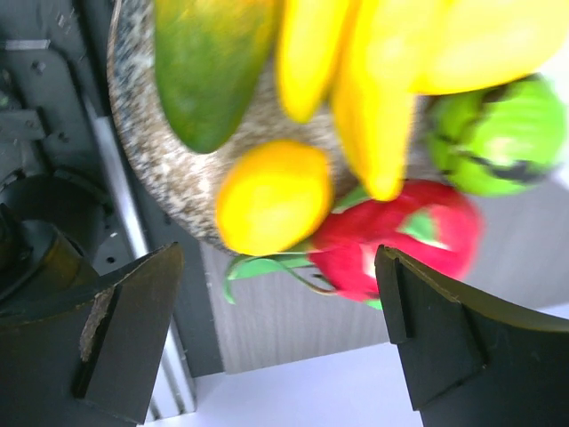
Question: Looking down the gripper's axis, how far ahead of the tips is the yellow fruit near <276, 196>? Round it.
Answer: Looks like 5 centimeters.

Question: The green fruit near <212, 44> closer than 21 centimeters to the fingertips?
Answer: yep

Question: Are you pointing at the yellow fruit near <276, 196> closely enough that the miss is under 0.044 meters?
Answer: yep

